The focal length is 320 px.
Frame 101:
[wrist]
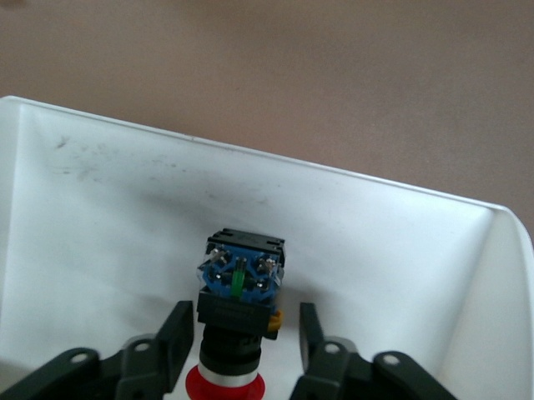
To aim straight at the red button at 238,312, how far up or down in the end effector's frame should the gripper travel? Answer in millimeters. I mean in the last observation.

Up 15 millimeters

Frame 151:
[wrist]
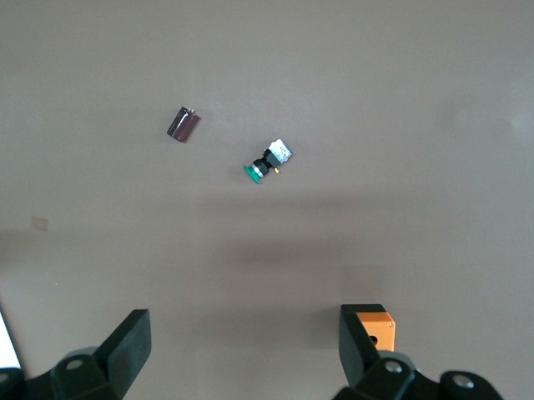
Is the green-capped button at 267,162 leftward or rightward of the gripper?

Right

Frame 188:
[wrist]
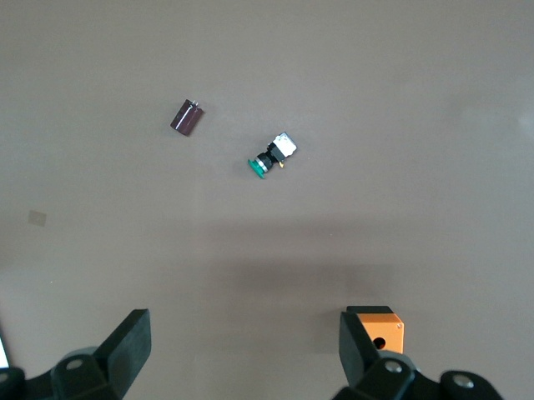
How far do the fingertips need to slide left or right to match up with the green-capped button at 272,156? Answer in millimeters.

Right 20 millimeters

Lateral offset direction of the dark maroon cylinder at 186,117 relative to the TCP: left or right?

Left

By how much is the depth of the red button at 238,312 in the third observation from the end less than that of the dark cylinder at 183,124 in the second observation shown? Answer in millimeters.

387 millimeters

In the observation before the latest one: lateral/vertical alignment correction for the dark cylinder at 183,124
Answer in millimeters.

Left 125 millimeters, up 142 millimeters

